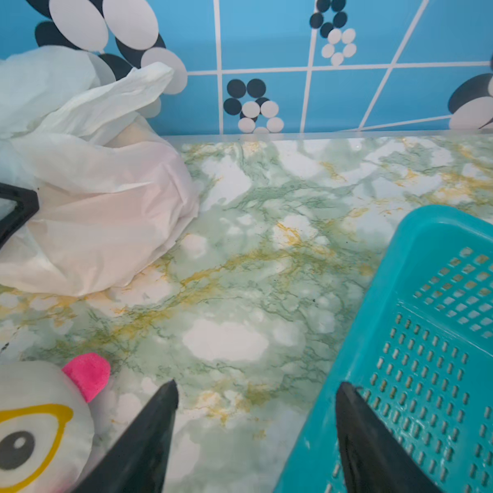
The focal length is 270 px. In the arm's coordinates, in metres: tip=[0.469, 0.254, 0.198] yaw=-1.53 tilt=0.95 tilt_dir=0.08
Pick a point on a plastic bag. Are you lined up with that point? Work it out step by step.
Plastic bag: at (24, 118)
Spot straight below the gripper: (263, 392)
Offset right in the image ≈ -0.174 m
Offset up in the image ≈ 0.173 m
Image right, in the arm's axes = (cos(yaw), sin(yaw)) = (cos(-1.53), sin(-1.53)) = (0.041, -0.999)
Image up, in the arm's axes = (-sin(yaw), cos(yaw)) = (0.999, 0.041)
Move = offset right × image right + offset up × image up = -0.174 × (0.041, -0.999) + 0.173 × (0.999, 0.041) = (0.166, 0.181) m
Target = tip + move = (0.469, 0.254) + (0.166, 0.181) = (0.635, 0.435) m
Length of the move = √(0.166² + 0.181²) = 0.246 m
Lined up (within 0.02 m)? 0.246 ≥ 0.02, so no
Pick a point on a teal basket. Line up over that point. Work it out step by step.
Teal basket: at (484, 355)
Spot straight below the gripper: (263, 392)
Offset right in the image ≈ 0.203 m
Offset up in the image ≈ 0.027 m
Image right, in the arm's axes = (cos(yaw), sin(yaw)) = (cos(-1.53), sin(-1.53)) = (0.041, -0.999)
Image up, in the arm's axes = (-sin(yaw), cos(yaw)) = (0.999, 0.041)
Move = offset right × image right + offset up × image up = 0.203 × (0.041, -0.999) + 0.027 × (0.999, 0.041) = (0.035, -0.202) m
Target = tip + move = (0.469, 0.254) + (0.035, -0.202) = (0.504, 0.052) m
Length of the move = √(0.035² + (-0.202)²) = 0.205 m
Lined up to begin with (within 0.02 m)? 0.205 ≥ 0.02, so no
